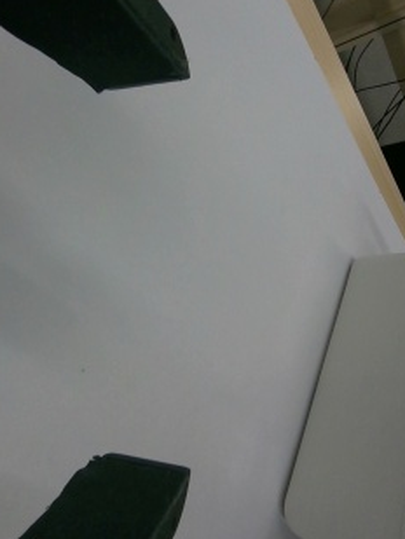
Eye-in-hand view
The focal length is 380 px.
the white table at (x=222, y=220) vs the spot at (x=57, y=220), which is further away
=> The white table at (x=222, y=220).
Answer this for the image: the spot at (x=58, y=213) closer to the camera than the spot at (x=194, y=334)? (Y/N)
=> Y.
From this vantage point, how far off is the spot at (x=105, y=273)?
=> About 20.8 cm.
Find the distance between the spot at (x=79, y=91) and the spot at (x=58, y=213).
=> About 6.6 cm.
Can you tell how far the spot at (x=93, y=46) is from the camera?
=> About 7.0 cm.
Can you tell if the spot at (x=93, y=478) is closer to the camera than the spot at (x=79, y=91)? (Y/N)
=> Y.
